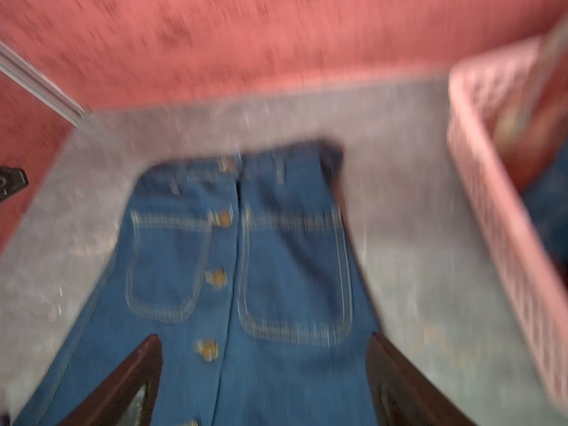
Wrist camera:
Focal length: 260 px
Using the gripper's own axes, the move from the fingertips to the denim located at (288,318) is 3 centimetres to the right, 14 centimetres down and 13 centimetres forward.
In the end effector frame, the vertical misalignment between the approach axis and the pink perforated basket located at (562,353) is 7 centimetres down.
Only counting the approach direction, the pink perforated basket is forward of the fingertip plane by 4 centimetres.
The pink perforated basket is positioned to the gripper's right.
